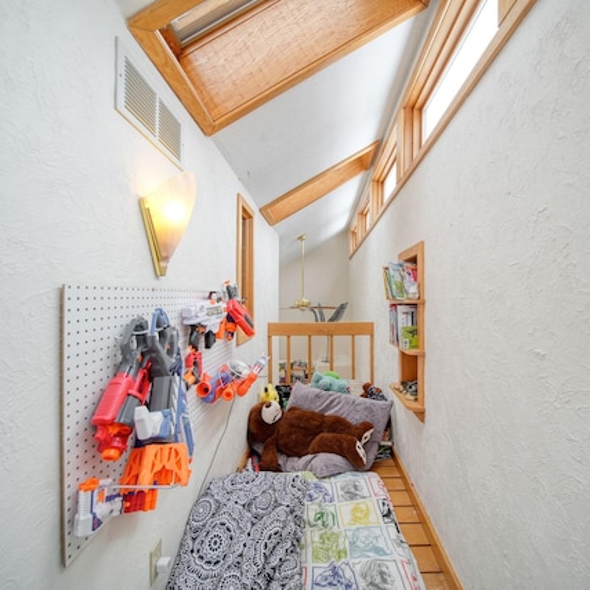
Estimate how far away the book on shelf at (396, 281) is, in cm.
151.9
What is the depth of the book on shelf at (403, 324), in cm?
150.9
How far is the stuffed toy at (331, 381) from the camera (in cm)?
242.4
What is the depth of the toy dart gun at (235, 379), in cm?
134.6
